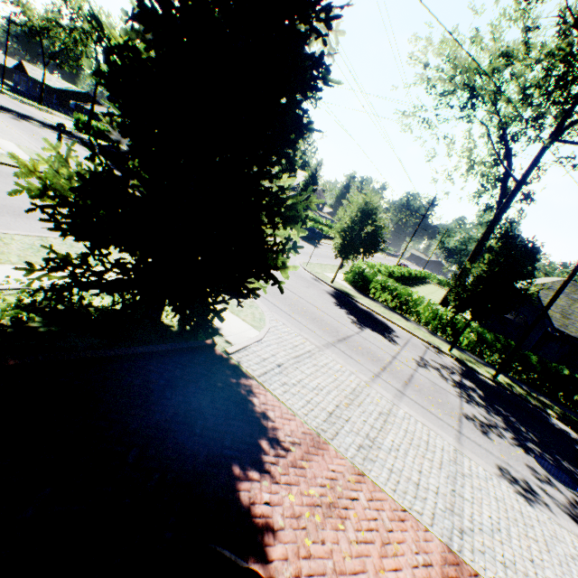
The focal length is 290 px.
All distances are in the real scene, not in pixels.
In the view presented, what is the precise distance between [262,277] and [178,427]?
10.2 ft

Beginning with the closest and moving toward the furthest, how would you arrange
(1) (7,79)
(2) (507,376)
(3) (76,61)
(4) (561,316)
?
(2) (507,376) → (4) (561,316) → (3) (76,61) → (1) (7,79)

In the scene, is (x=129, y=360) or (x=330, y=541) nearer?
(x=330, y=541)

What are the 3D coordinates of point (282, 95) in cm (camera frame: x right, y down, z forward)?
(-10, -298, 445)

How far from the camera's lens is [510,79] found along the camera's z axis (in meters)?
17.2

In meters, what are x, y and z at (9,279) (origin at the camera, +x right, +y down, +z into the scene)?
(-5.99, -0.20, 6.20)

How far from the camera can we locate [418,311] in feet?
63.4

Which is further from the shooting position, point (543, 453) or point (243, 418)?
point (543, 453)

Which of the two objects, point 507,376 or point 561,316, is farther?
point 561,316

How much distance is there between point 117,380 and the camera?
178 inches

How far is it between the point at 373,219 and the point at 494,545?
1624cm

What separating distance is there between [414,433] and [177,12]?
381 inches

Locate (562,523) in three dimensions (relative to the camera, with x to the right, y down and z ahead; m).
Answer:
(6.25, 5.36, 6.61)

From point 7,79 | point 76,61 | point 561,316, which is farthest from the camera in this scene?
point 7,79

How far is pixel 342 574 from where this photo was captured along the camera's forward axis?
3465mm

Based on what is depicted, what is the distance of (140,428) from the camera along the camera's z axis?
393 cm

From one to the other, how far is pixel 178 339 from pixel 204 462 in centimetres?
335

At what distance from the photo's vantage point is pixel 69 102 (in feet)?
222

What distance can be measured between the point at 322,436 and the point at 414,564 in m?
2.30

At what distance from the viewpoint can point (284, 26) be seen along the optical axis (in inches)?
192

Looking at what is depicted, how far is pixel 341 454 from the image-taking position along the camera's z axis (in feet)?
18.8

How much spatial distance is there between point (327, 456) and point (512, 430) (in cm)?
880

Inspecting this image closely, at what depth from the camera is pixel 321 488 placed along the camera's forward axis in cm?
461
